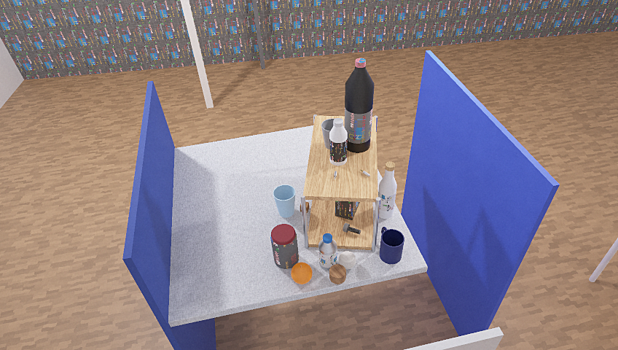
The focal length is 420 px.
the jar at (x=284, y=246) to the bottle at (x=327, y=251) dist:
0.13 meters
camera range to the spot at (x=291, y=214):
1.52 meters
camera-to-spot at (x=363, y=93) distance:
1.24 meters
